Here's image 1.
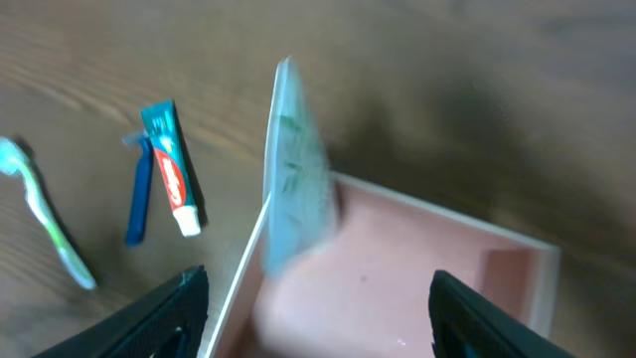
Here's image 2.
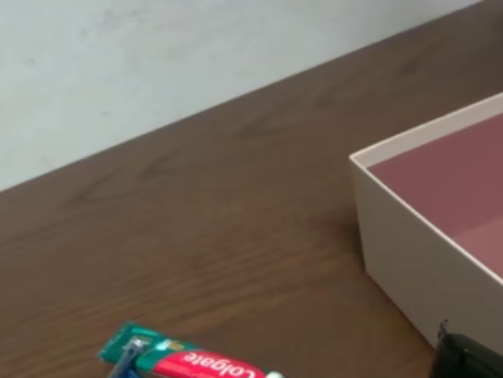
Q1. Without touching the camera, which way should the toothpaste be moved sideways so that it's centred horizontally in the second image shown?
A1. Right.

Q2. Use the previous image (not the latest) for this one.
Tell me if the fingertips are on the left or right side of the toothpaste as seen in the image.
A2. Right.

